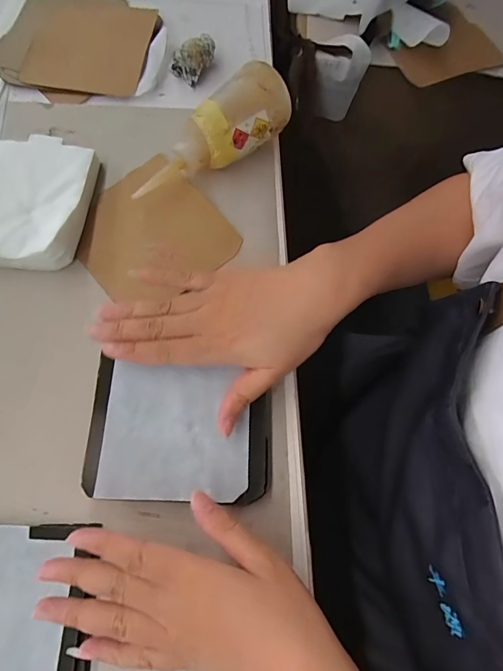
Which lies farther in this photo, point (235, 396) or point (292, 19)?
point (292, 19)

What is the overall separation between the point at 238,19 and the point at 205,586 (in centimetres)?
56.3

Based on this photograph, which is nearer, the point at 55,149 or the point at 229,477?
the point at 229,477

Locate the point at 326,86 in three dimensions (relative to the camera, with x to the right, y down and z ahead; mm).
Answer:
(97, -325, 511)

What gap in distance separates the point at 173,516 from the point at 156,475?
0.034 metres

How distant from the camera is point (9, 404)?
0.311 m

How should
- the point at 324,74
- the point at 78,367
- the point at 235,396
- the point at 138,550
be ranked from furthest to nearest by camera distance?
the point at 324,74 → the point at 78,367 → the point at 235,396 → the point at 138,550

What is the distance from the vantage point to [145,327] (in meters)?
0.299

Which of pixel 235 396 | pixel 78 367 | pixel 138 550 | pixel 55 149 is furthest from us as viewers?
pixel 55 149

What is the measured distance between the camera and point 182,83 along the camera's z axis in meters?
0.419

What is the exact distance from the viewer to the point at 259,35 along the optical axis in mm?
451

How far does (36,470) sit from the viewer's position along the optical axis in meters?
0.299

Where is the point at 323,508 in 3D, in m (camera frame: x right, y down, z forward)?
(0.071, 0.172, 0.423)

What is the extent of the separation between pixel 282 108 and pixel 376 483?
376 millimetres

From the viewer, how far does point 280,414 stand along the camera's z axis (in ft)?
1.061

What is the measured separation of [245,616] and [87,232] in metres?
0.314

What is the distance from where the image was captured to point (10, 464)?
29.8cm

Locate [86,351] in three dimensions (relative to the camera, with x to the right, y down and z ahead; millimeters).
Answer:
(-134, 13, 321)

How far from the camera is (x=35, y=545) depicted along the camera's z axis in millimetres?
280

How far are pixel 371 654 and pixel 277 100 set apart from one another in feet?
1.720

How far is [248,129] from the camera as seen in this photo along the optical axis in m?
0.356

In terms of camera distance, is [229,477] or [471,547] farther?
[229,477]

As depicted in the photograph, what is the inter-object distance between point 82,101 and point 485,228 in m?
0.400
